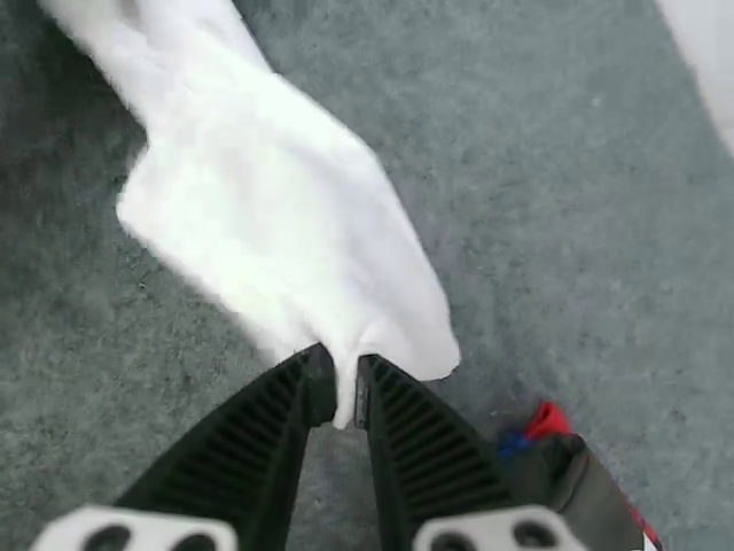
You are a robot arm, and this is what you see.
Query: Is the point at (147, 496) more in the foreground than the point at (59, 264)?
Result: yes
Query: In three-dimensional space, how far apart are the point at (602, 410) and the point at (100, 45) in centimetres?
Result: That's roughly 34.5 cm.
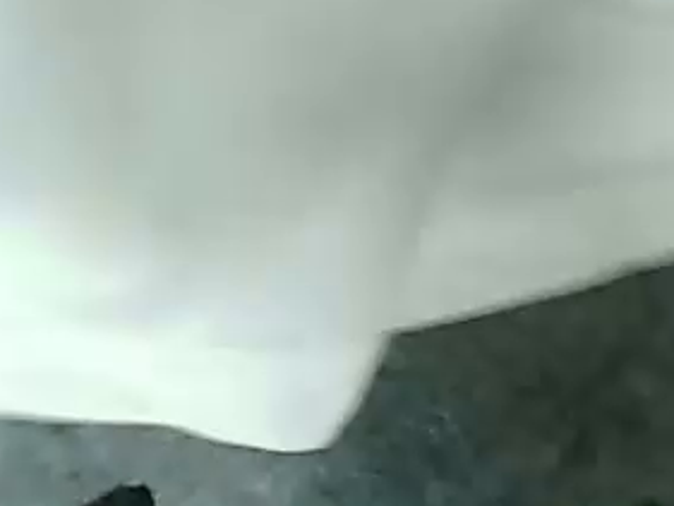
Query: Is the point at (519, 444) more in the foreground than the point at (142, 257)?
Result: no
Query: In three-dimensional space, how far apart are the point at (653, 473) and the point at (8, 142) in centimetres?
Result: That's roughly 13.3 cm.
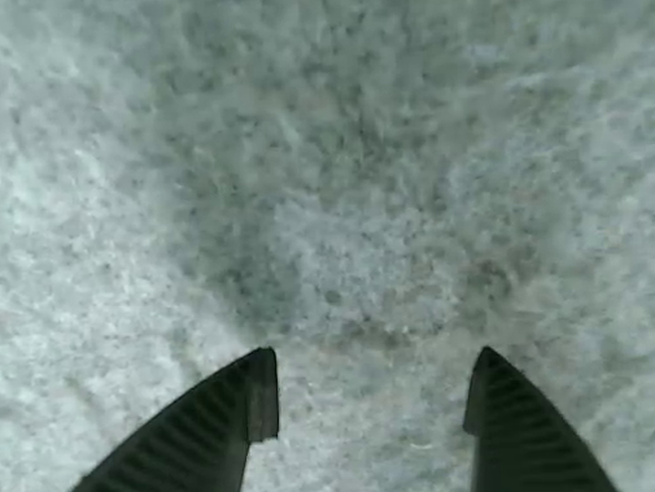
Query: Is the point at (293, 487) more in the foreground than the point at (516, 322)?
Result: no
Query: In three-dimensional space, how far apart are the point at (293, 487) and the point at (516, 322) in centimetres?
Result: That's roughly 7.4 cm.
